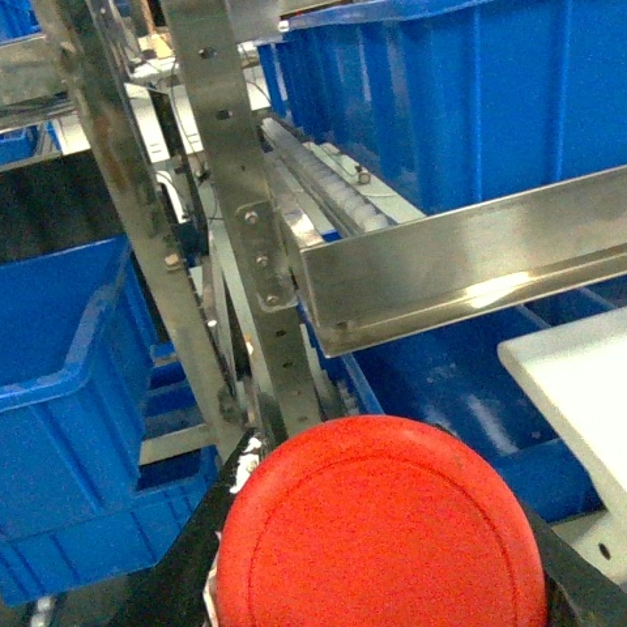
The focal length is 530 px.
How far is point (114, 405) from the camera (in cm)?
48.9
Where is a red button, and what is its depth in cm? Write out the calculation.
Pixel: (382, 536)
Endpoints: (226, 521), (528, 521)
Apparent size = 528 - 226 = 302 px
Physical size: about 3.7 cm
Depth = focal length * physical size / apparent size = 530 * 3.7 / 302 = 6.5 cm
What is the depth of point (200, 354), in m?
0.593
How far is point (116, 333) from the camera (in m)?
0.555
